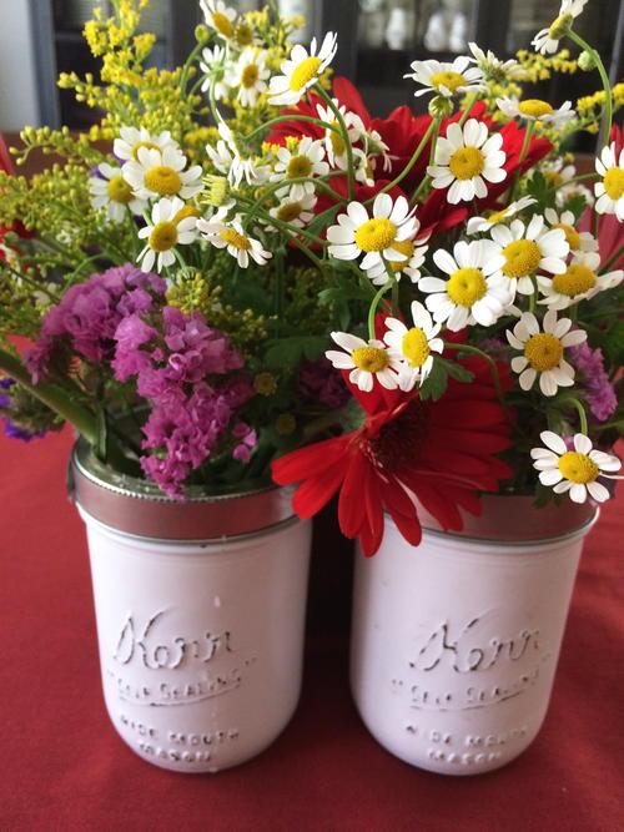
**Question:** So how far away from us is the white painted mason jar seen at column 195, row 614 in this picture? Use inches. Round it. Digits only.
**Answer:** 18

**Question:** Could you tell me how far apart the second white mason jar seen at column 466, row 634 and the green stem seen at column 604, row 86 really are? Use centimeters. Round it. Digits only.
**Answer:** 21

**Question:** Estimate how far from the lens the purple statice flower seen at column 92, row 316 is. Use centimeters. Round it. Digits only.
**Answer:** 40

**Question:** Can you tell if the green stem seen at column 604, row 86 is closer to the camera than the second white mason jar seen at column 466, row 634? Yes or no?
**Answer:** Yes.

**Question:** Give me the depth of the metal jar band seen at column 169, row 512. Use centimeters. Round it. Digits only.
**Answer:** 43

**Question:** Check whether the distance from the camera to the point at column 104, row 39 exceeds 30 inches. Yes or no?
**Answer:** No.

